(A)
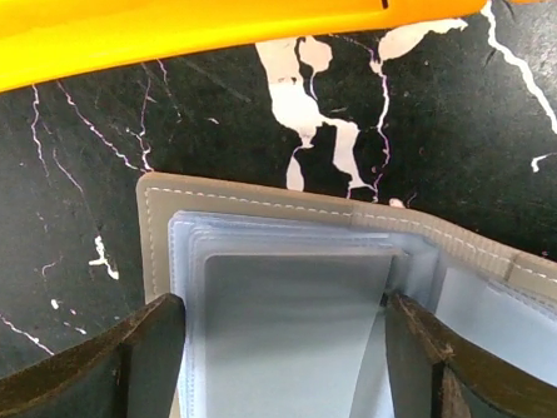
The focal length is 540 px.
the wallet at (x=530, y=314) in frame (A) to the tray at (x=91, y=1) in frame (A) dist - 109 mm
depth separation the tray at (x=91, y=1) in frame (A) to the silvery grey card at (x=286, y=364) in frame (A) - 69 mm
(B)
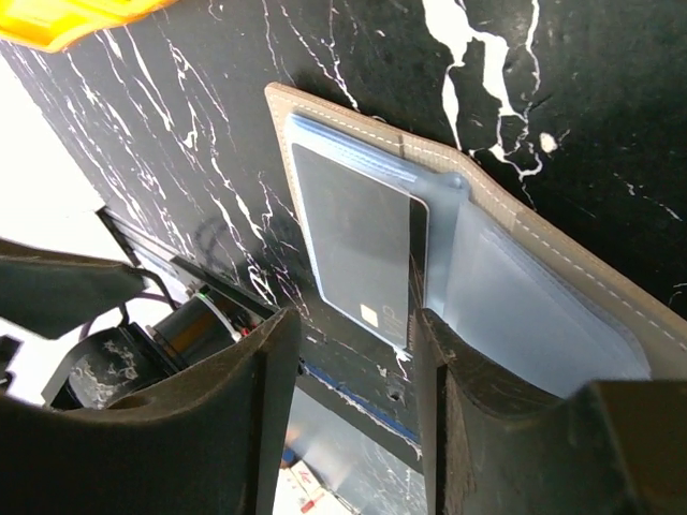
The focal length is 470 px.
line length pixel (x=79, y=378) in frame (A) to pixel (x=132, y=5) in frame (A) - 59 mm
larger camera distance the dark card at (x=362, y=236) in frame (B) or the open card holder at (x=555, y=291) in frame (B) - the dark card
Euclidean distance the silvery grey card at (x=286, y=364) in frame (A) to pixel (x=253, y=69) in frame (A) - 83 mm
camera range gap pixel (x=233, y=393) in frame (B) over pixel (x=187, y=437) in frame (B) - 22 mm
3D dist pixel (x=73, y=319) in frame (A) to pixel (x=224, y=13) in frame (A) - 136 mm
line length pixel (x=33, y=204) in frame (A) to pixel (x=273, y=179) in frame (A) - 75 mm
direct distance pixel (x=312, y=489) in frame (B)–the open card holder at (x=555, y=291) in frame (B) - 786 mm
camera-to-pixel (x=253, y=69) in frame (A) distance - 130 mm
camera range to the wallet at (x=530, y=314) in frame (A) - 121 mm
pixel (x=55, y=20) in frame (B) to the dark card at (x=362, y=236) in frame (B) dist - 161 mm
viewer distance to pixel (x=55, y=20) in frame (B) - 201 mm
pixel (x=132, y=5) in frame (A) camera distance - 87 mm
